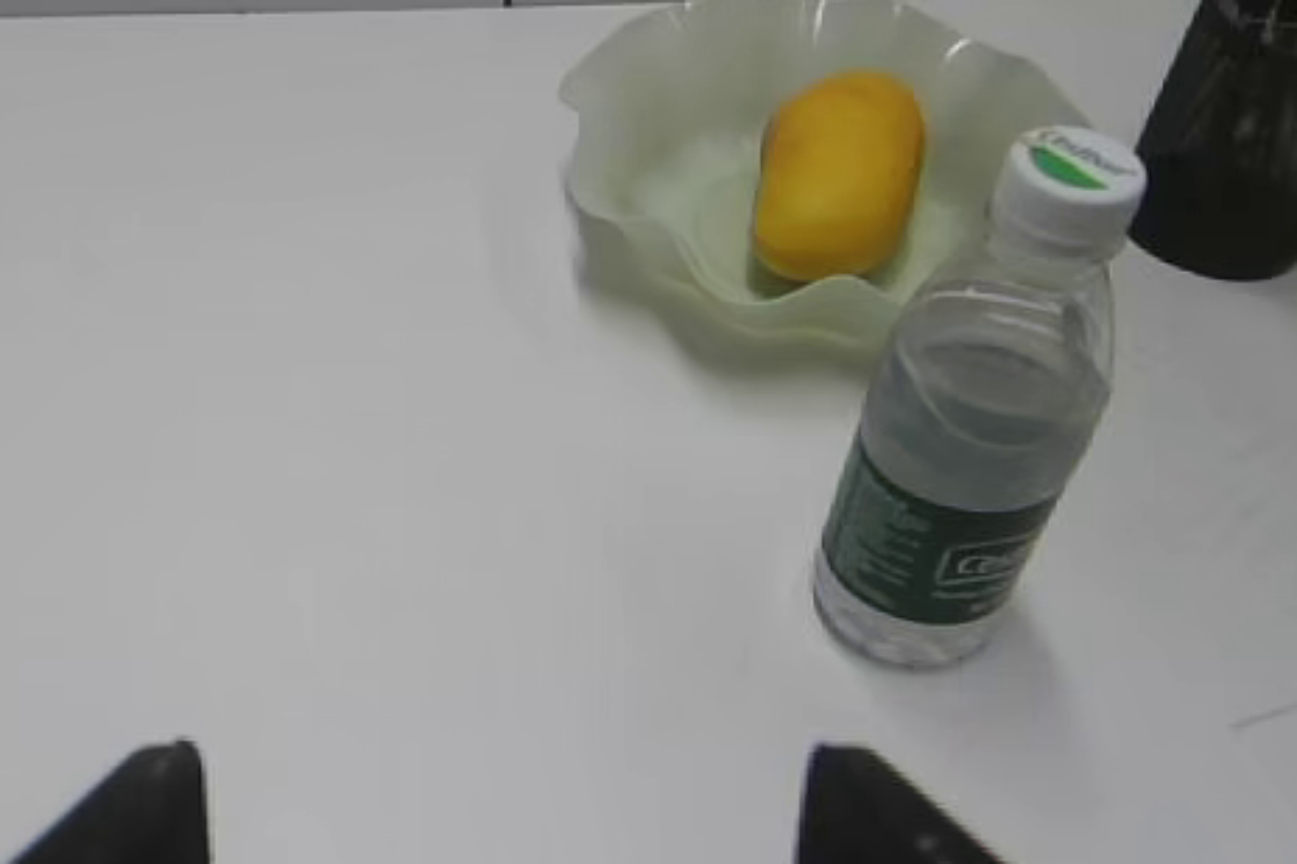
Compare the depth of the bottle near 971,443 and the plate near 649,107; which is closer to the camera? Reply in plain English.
The bottle is closer.
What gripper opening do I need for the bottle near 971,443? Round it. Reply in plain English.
About 6 cm, judging by the image.
